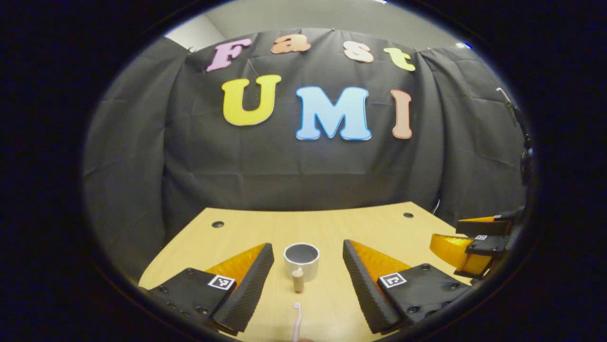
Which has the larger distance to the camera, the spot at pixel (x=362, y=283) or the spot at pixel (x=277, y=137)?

the spot at pixel (x=277, y=137)

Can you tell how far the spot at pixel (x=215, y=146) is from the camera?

62.7 cm

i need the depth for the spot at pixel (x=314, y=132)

62.6 cm

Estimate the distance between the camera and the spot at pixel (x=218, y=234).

48.0 cm

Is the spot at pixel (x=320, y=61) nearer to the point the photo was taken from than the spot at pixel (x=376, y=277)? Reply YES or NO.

NO

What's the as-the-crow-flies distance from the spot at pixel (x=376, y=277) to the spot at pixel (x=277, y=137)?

64.6 cm

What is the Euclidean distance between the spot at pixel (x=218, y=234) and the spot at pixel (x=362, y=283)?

58.6 cm

